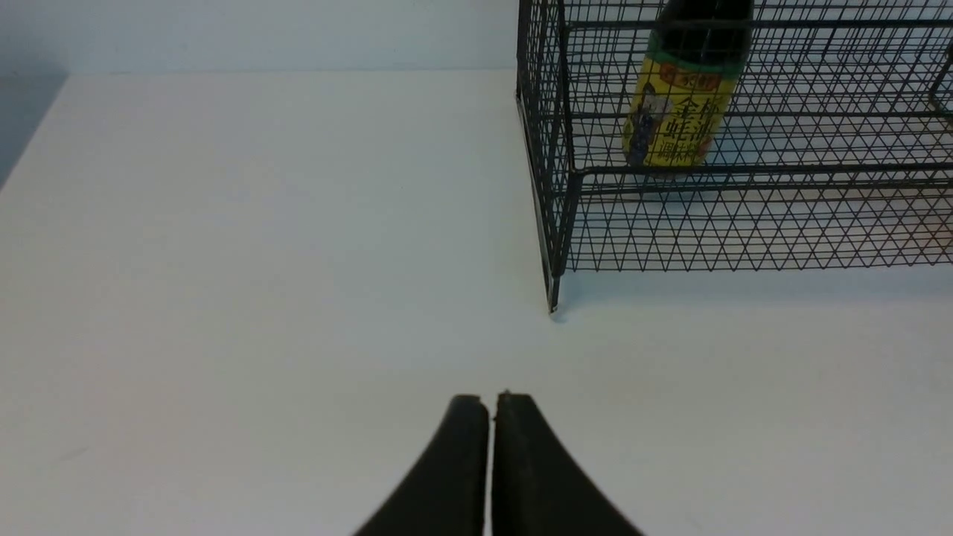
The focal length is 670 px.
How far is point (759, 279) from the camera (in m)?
0.43
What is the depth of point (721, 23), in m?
0.34
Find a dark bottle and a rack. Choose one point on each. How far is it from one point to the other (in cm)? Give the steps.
Dark bottle: pixel (696, 54), depth ≈ 36.5 cm
Rack: pixel (716, 213), depth ≈ 46.7 cm
Offset in the image plane ≈ 8.9 cm
Depth offset = 46.7 − 36.5 = 10.2 cm
Straight-line distance = √(offset in the image plane² + depth offset²) = √(8.9² + 10.2²) = 13.5 cm
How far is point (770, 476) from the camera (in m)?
0.34
